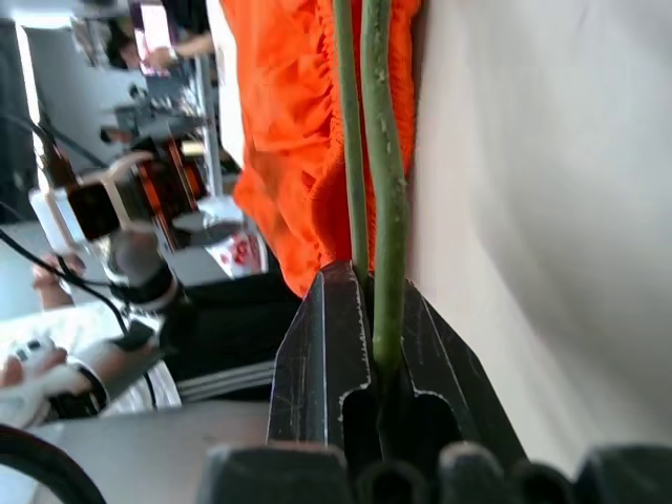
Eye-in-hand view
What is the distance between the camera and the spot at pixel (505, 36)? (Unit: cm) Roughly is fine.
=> about 12 centimetres
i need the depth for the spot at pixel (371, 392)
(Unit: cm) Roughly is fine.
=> about 6 centimetres
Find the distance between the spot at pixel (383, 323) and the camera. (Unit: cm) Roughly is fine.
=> about 6 centimetres
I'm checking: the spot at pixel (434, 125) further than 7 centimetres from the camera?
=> yep
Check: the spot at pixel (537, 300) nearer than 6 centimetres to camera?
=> nope
